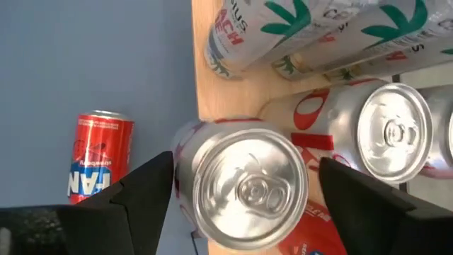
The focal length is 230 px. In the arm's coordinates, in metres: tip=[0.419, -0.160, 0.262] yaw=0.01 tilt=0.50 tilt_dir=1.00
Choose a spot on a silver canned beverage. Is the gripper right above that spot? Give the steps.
Silver canned beverage: at (243, 188)
Where the gripper would land: (251, 167)
Error right in the image ≈ -0.010 m
Error up in the image ≈ -0.006 m
Image right, in the arm's axes = (cos(yaw), sin(yaw)) = (cos(0.01), sin(0.01)) = (1.000, 0.010)
Image up, in the arm's axes = (-sin(yaw), cos(yaw)) = (-0.010, 1.000)
Move = error right × image right + error up × image up = -0.010 × (1.000, 0.010) + (-0.006) × (-0.010, 1.000) = (-0.010, -0.006) m
New position = tip + move = (0.419, -0.160) + (-0.010, -0.006) = (0.409, -0.166) m
Distance to move = √((-0.010)² + (-0.006)²) = 0.012 m
Lined up (within 0.02 m)? 0.012 < 0.02, so yes
